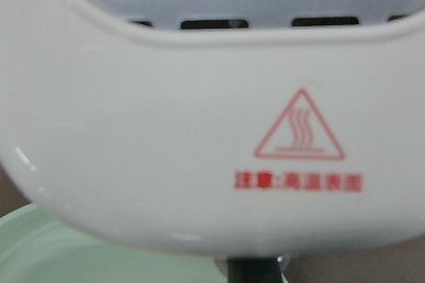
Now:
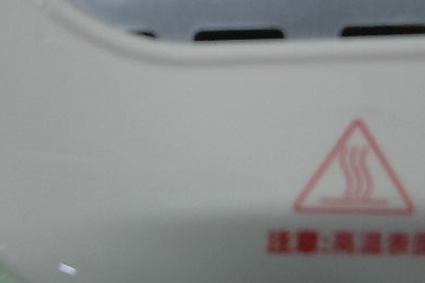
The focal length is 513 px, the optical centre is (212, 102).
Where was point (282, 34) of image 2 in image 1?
[247, 24]
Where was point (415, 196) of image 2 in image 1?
[346, 146]
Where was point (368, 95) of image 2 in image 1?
[310, 69]
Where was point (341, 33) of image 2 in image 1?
[292, 23]
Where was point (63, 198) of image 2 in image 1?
[81, 146]
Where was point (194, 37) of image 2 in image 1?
[180, 26]
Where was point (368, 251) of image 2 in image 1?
[310, 188]
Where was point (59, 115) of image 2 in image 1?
[78, 83]
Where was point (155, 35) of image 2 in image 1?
[150, 24]
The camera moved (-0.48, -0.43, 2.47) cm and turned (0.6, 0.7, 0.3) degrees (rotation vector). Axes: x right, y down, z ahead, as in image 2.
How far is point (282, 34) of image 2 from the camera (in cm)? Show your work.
Match in image 1: (247, 24)
Lens distortion: small
With the camera's turn undone = (247, 24) rotated by (-0.6, -0.7, -0.3) degrees = (240, 29)
Parallax in x = 240 - 282 = -42 px
Pixels from centre = 240 - 212 = 28 px
Depth = (focal length * move right - pixels from centre * move ahead) / parallax = (513 * (-0.48) - 28 * 2.47) / (-42) = (-246.24 - 69.16) / (-42) = -315.4 / (-42) = 7.5 cm
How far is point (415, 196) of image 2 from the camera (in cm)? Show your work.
Match in image 1: (346, 146)
Lens distortion: small
With the camera's turn undone = (346, 146) rotated by (-0.6, -0.7, -0.3) degrees = (340, 151)
Parallax in x = 340 - 415 = -75 px
Pixels from centre = 340 - 212 = 128 px
Depth = (focal length * move right - pixels from centre * move ahead) / parallax = (513 * (-0.48) - 128 * 2.47) / (-75) = (-246.24 - 316.16) / (-75) = -562.4 / (-75) = 7.5 cm
